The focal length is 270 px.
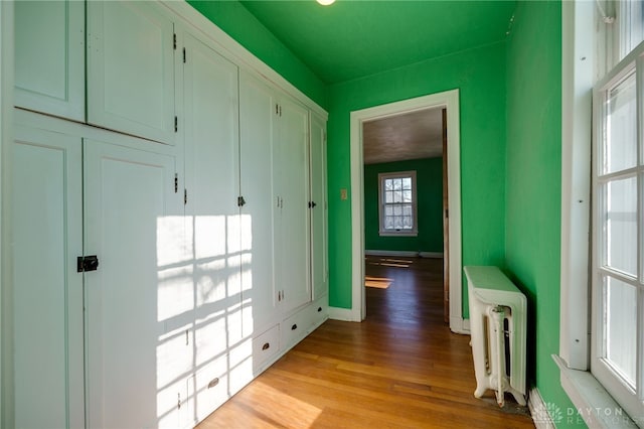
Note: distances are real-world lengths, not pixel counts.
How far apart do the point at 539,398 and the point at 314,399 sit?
125cm

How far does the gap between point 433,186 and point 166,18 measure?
23.1 feet

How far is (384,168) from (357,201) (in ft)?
17.2

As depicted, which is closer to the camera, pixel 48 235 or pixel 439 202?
pixel 48 235

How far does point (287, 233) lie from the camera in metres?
2.35

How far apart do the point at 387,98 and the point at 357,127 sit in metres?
0.43

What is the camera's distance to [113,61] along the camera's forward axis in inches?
45.0

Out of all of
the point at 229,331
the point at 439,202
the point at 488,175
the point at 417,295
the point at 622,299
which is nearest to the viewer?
the point at 622,299

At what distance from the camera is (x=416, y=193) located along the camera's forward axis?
7.48 meters

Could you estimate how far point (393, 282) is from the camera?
15.3 feet

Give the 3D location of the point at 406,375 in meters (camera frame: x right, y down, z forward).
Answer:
(0.61, 1.16, 1.92)

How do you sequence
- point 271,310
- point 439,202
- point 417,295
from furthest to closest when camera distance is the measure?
1. point 439,202
2. point 417,295
3. point 271,310

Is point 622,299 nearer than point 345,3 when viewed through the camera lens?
Yes

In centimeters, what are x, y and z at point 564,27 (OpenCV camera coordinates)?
(97, -75, 107)

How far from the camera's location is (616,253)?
0.87m

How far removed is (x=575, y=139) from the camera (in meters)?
1.00

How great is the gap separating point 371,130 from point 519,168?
10.5 feet

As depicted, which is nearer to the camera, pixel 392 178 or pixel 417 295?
pixel 417 295

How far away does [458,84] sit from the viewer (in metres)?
2.58

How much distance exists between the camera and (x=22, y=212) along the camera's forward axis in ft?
2.94

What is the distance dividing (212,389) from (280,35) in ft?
8.70

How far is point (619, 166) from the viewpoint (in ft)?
2.81

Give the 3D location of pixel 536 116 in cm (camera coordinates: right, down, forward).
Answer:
(122, -56, 151)
